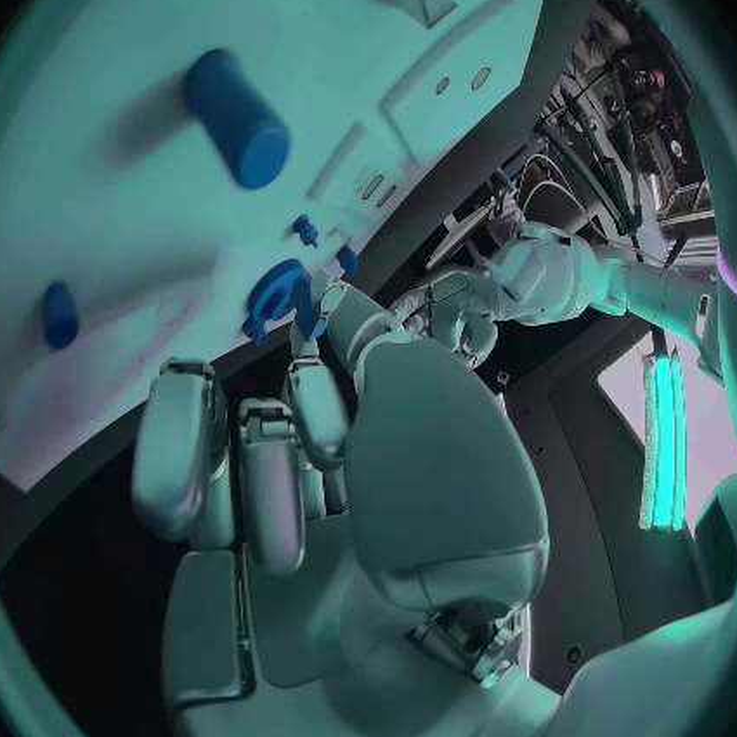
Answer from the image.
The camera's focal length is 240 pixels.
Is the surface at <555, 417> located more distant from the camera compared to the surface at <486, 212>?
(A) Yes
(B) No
A
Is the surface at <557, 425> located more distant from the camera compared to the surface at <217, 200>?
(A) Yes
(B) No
A
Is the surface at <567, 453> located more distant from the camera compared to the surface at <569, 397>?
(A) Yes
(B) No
B
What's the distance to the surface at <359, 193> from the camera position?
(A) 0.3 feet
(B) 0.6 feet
B
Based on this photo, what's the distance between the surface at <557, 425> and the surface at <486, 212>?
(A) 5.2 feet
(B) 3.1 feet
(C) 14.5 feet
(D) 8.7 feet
A
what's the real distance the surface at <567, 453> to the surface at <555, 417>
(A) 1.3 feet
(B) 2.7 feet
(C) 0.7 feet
A
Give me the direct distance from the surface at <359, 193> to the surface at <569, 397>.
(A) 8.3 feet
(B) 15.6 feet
A
